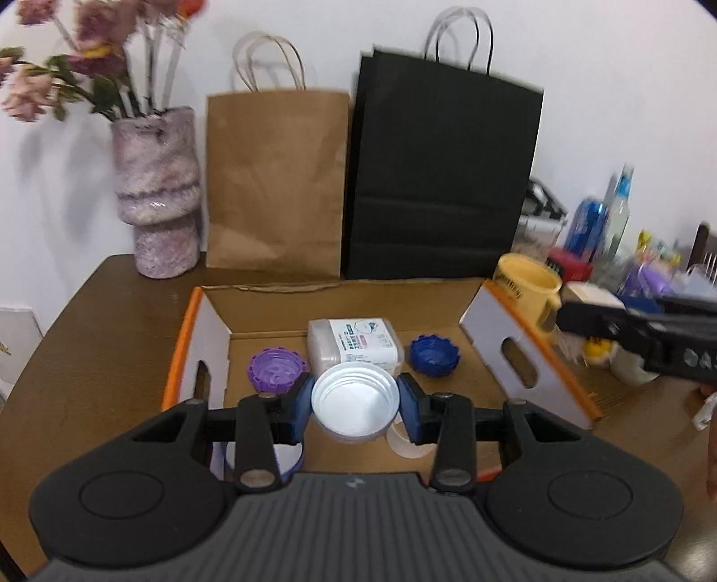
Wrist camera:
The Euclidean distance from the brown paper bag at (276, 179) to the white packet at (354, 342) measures 26.1 centimeters.
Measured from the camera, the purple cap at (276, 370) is 29.9 centimeters away.
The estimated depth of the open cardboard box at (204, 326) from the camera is 29.0 centimeters.
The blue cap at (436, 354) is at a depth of 34.2 centimeters.
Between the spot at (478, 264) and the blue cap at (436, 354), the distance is 21.6 centimeters.
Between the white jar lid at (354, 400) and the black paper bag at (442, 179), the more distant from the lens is the black paper bag.
